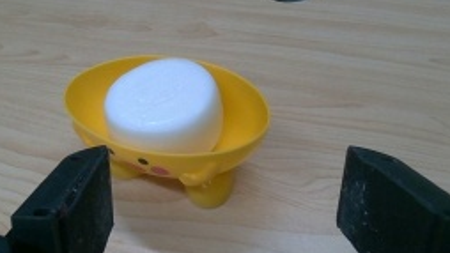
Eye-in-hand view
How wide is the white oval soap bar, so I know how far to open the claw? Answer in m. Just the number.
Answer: 0.062
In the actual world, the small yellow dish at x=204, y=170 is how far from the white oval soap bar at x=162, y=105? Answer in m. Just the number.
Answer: 0.041
